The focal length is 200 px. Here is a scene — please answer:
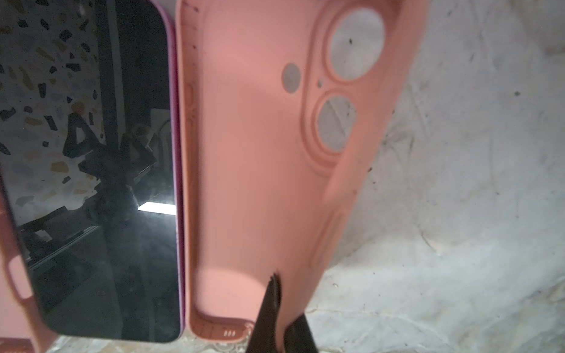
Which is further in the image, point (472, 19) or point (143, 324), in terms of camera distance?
point (143, 324)

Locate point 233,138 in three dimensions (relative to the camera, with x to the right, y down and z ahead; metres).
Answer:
(-0.021, -0.015, 0.087)

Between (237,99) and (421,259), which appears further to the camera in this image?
(421,259)

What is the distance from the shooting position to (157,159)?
87mm

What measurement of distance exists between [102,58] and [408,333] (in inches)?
8.11

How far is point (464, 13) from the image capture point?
80mm

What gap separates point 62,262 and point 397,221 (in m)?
0.165

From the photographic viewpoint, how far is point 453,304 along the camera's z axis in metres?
0.125

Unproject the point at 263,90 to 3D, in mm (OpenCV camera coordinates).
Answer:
(-8, -33, 82)

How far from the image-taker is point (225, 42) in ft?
0.252

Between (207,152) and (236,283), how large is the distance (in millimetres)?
66

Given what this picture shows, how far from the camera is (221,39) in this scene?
0.251ft

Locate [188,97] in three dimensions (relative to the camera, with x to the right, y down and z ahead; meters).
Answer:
(-0.038, -0.030, 0.081)

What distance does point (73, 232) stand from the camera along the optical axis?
9.3 centimetres

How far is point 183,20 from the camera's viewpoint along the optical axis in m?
0.074

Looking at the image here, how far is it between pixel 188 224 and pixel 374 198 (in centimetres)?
9.0

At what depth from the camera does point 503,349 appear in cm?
13.9

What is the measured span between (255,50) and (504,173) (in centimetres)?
12.9

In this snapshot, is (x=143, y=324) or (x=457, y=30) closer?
(x=457, y=30)

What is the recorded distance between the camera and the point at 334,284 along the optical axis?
0.115 m

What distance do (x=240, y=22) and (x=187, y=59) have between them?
24mm
